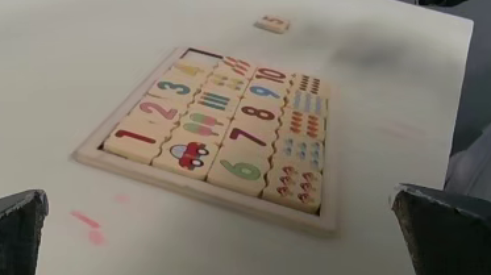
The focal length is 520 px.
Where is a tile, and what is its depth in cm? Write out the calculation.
Pixel: (238, 171)
Edges: (214, 163), (264, 178)
Span in the image = √((264 − 214)² + (178 − 163)²) = 52 px
True span ≈ 2.8 cm
Depth = focal length × true span ÷ span in the image = 520 × 2.8 ÷ 52 = 28.0 cm
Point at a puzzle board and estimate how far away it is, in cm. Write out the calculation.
Pixel: (232, 132)
Edges: (129, 97), (335, 161)
Span in the image = √((335 − 129)² + (161 − 97)²) = 216 px
True span ≈ 13.3 cm
Depth = focal length × true span ÷ span in the image = 520 × 13.3 ÷ 216 = 32.0 cm
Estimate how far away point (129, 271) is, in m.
0.21
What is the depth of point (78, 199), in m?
0.24
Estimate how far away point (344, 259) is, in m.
0.24
